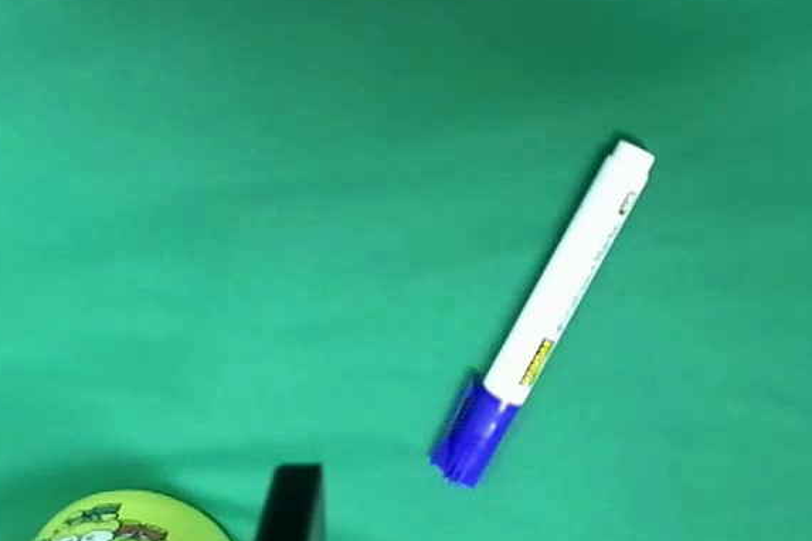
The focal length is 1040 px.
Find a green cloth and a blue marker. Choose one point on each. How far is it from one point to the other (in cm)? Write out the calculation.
Green cloth: pixel (47, 172), depth ≈ 34.5 cm
Blue marker: pixel (495, 398), depth ≈ 36.4 cm
Gap in the image plane ≈ 16.8 cm
Depth gap = 36.4 − 34.5 = 1.9 cm
Straight-line distance = √(gap in the image plane² + depth gap²) = √(16.8² + 1.9²) = 16.9 cm
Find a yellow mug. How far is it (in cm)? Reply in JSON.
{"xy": [122, 540], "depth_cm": 34.8}
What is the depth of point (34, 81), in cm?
33.6
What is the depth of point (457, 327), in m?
0.367
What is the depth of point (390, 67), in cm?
33.8
